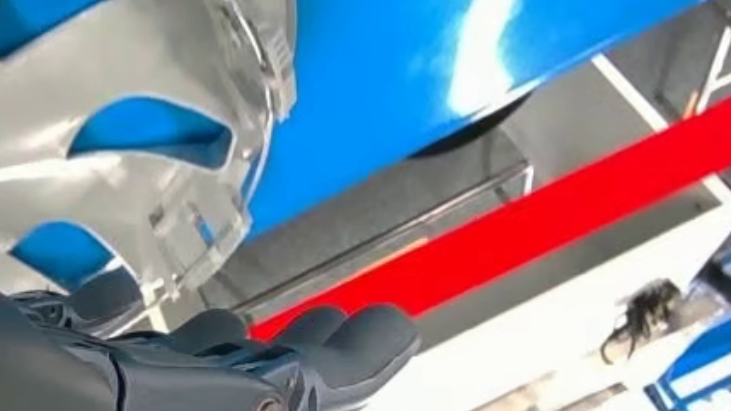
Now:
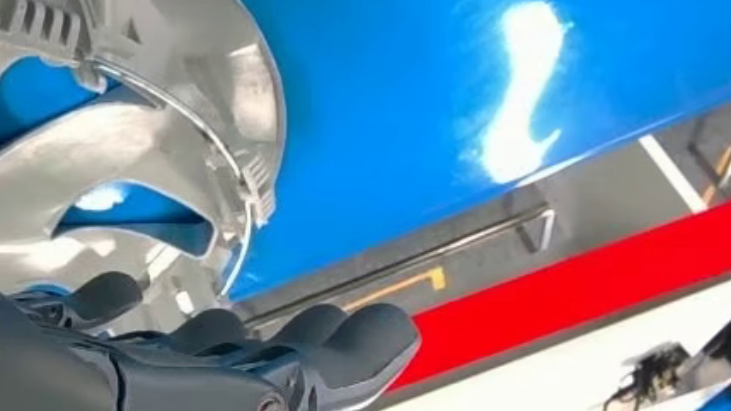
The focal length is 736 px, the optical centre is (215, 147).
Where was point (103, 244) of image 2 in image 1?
[116, 172]
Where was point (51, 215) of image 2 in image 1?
[66, 132]
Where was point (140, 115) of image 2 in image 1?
[154, 12]
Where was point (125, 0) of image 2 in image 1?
out of view
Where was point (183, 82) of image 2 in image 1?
out of view
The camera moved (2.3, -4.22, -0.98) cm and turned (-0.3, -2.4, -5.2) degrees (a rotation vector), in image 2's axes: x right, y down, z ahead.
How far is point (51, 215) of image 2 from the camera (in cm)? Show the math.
In image 1: (66, 132)
Lens distortion: small
Corrected for the turn = (66, 132) rotated by (0.3, 2.4, 5.2) degrees = (100, 116)
Shift in y = 116 - 215 = -99 px
Pixels from centre = 116 - 147 = -31 px
Depth = (focal length * move down - pixels from centre * move ahead) / shift = (736 * (-4.22) - (-31) * (-0.98)) / (-99) = (-3105.92 - 30.38) / (-99) = -3136.3 / (-99) = 31.7 cm
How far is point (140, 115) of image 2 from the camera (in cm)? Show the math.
In image 1: (154, 12)
Lens distortion: small
Corrected for the turn = (154, 12) rotated by (0.3, 2.4, 5.2) degrees = (197, 5)
Shift in y = 5 - 115 = -110 px
Pixels from centre = 5 - 147 = -142 px
Depth = (focal length * move down - pixels from centre * move ahead) / shift = (736 * (-4.22) - (-142) * (-0.98)) / (-110) = (-3105.92 - 139.16) / (-110) = -3245.08 / (-110) = 29.5 cm
